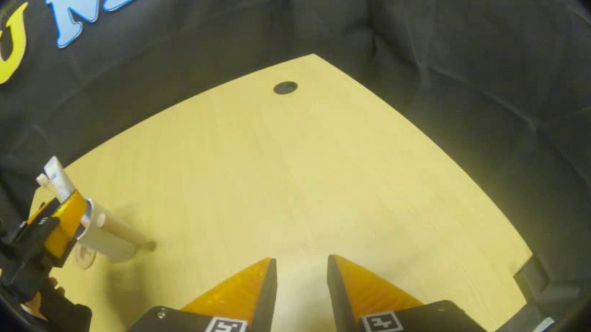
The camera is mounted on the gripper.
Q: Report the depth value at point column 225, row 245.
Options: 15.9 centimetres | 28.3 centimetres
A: 28.3 centimetres
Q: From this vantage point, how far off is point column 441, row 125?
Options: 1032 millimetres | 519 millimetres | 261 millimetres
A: 519 millimetres
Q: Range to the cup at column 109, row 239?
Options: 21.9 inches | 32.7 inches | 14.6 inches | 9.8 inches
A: 9.8 inches
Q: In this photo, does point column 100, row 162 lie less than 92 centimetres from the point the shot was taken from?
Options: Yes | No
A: Yes
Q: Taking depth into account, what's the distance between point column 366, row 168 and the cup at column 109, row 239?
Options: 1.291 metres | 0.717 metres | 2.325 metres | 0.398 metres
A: 0.398 metres
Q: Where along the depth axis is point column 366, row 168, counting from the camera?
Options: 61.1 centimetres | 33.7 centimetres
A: 33.7 centimetres
